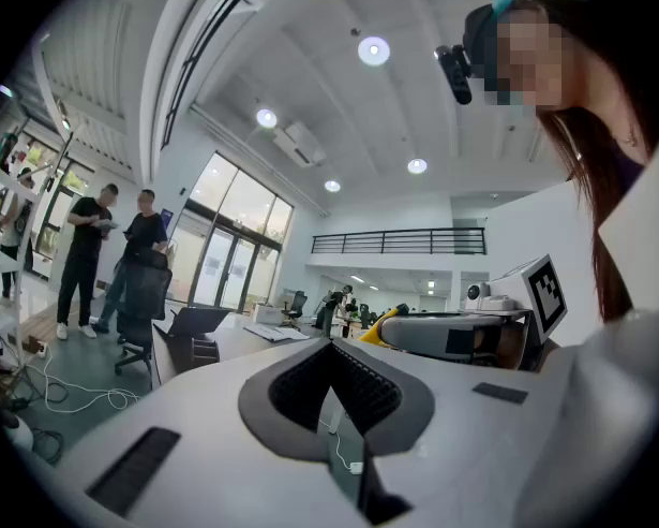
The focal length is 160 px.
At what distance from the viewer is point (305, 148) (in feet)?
12.544

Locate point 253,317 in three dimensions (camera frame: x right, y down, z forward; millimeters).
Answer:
(-2119, 1494, 4168)

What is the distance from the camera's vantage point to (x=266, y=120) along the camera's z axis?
2.903m

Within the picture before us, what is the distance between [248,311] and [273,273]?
1509 millimetres

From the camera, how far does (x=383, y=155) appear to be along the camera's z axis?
13.782 feet

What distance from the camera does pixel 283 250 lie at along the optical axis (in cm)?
542.8

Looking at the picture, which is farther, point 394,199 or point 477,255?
point 394,199

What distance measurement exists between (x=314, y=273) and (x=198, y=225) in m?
4.393

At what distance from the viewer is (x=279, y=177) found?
4.706 metres

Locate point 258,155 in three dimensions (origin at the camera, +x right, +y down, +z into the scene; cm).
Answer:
(-203.1, -312.5, 388.6)

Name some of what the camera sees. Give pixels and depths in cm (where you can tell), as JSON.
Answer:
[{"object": "knife", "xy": [372, 334]}, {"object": "box", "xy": [204, 350], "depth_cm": 44.3}]

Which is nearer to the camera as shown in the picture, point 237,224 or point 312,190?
point 237,224

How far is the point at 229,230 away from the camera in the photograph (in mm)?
4083

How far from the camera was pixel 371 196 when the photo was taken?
18.226 ft

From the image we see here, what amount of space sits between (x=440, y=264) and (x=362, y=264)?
7.458ft

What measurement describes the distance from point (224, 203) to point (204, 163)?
120.2cm

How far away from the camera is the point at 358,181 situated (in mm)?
5450

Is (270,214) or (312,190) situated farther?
(312,190)
